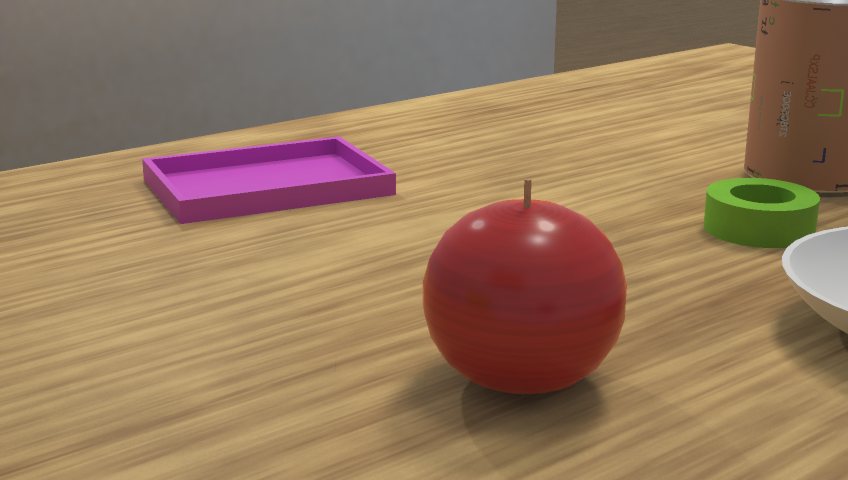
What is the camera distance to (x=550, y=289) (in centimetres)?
39.8

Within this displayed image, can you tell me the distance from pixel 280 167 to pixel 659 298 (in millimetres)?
266

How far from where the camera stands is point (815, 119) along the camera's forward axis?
0.640 meters

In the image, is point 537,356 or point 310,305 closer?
point 537,356

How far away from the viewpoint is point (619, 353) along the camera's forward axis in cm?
46.7

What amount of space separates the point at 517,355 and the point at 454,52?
828mm

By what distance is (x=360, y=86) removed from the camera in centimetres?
113.7

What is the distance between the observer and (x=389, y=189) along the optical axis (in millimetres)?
655

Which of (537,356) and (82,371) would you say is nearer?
(537,356)

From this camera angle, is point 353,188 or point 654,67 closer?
point 353,188

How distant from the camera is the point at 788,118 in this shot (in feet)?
2.123

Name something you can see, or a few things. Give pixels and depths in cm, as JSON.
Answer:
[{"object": "tray", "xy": [263, 174], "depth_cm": 68.4}]

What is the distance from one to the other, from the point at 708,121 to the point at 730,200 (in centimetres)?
23.9

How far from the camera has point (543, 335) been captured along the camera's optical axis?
1.309ft

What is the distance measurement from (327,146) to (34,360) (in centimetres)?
29.5

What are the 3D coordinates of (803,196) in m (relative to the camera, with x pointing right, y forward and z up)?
(0.189, 0.595, 0.022)

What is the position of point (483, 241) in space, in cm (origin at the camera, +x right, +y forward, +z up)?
(2.0, 40.8, -0.1)

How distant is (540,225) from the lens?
0.409 m
